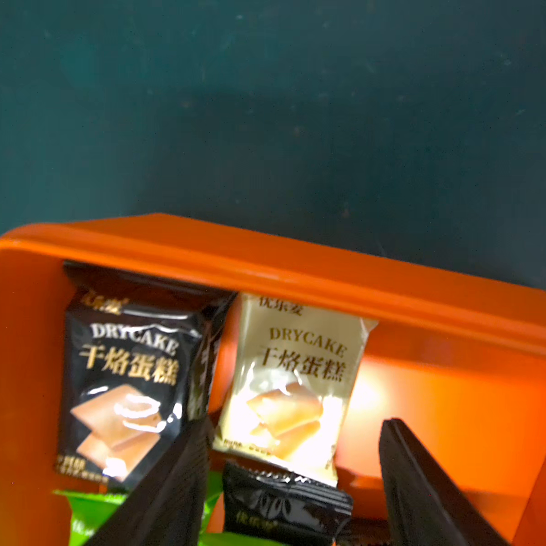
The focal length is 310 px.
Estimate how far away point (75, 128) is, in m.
0.123
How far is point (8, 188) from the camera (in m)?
0.130
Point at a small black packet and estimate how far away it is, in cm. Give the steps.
Pixel: (281, 505)
Endpoints: (224, 495), (350, 521)
Apparent size = sqrt((350 - 224)**2 + (521 - 495)**2) = 129 px
Actual size ~ 5.0 cm
Distance = focal length * actual size / apparent size = 310 * 5.0 / 129 = 12.0 cm
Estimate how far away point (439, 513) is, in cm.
6.3
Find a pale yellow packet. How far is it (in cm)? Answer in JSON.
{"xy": [294, 377], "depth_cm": 10.9}
